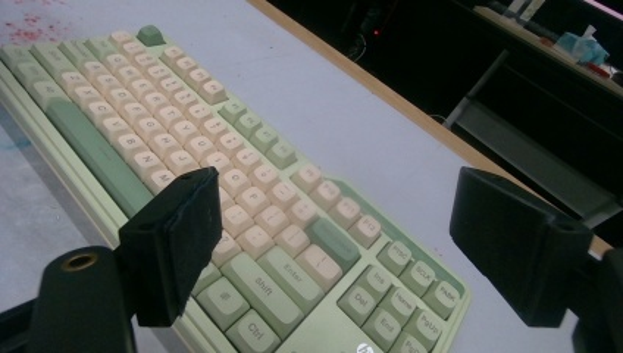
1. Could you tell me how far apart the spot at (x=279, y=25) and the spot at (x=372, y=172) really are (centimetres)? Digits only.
35
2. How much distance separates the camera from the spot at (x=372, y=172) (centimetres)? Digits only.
33
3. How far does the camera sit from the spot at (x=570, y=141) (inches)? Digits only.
52
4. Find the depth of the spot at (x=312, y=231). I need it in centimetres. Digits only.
21
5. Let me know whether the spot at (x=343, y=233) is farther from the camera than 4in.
yep
